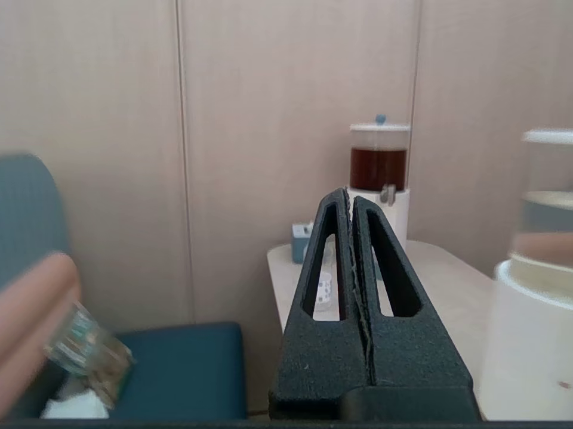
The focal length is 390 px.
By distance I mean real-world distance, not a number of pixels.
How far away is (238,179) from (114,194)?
432 millimetres

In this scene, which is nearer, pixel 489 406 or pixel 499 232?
pixel 489 406

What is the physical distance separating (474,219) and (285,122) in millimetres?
947

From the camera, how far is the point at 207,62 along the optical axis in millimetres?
1335

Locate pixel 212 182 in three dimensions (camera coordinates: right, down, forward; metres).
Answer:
(-0.268, -0.120, 1.454)

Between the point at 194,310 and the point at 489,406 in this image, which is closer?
the point at 489,406

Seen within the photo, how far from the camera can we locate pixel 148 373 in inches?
49.77

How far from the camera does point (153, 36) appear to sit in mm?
1285

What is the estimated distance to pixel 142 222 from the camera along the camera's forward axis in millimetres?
1451

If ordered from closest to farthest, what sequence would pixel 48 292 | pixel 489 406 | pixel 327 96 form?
pixel 489 406 < pixel 48 292 < pixel 327 96

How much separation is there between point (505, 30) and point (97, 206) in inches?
65.81

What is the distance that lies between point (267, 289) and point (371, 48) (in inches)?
39.84

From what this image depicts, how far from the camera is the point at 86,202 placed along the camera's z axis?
1.394 meters

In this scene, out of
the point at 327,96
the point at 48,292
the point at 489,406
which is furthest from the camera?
the point at 327,96

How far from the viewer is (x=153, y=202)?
1.438 m

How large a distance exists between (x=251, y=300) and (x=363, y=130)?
0.820m

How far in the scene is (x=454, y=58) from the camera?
4.821 ft

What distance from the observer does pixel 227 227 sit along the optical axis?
151.4cm

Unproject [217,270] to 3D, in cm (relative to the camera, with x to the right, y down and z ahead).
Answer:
(-26.9, 22.2, 155.7)

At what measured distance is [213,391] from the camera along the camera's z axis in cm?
116.5

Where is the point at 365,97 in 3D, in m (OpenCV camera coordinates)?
(0.301, -0.444, 1.461)

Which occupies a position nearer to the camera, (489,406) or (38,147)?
(489,406)

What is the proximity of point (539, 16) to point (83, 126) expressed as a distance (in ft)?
5.744
